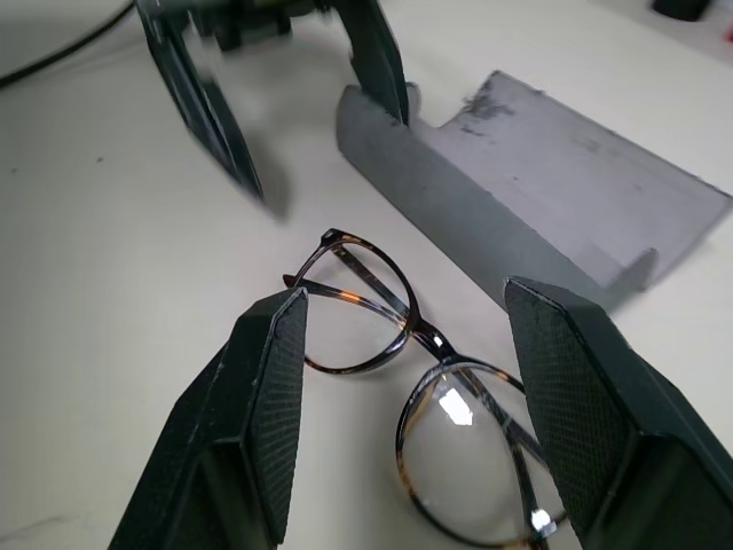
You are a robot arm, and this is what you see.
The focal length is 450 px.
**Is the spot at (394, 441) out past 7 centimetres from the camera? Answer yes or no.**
Yes

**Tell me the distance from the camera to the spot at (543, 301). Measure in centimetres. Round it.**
8

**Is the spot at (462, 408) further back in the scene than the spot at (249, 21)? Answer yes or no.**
No

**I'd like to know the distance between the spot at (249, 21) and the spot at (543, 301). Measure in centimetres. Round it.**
19

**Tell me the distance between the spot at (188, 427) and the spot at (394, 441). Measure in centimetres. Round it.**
10

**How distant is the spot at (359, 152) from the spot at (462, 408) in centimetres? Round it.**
13

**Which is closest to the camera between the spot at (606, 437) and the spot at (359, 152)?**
spot at (606, 437)

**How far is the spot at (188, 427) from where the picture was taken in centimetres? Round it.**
6

